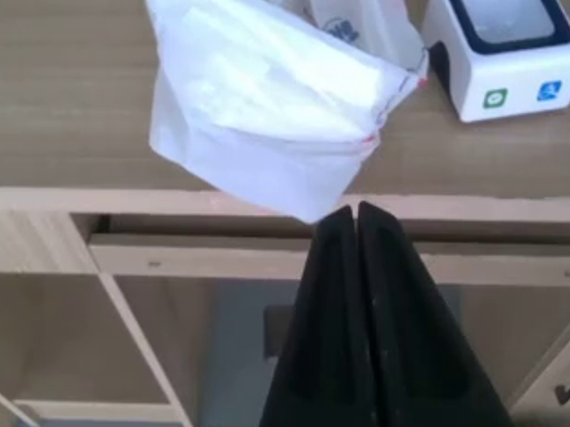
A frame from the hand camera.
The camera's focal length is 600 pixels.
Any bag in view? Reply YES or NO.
YES

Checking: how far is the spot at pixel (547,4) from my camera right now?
0.495 meters

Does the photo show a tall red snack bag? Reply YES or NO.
NO

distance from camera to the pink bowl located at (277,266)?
I can't see the pink bowl here.

